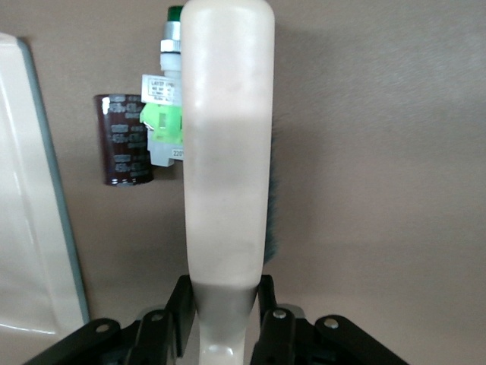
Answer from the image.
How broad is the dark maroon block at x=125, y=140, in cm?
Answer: Roughly 2.5 centimetres.
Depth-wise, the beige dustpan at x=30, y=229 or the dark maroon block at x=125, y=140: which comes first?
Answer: The dark maroon block.
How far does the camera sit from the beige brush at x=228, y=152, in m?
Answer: Roughly 0.118 metres.
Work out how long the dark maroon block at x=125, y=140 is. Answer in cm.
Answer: Roughly 5.0 centimetres.
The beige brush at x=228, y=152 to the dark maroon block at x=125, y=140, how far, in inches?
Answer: Roughly 2.9 inches.
